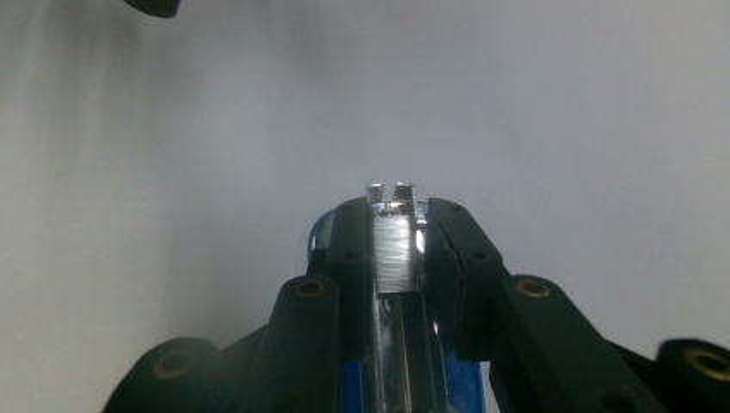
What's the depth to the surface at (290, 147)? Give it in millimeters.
Maybe 167 mm.
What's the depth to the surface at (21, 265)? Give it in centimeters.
14.4 cm, roughly.
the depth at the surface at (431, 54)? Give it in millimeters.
It's about 191 mm away.
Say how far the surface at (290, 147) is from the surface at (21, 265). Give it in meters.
0.113 m or so.
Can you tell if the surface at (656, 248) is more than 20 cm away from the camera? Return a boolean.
False
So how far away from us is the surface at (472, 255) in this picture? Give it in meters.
Looks like 0.074 m.
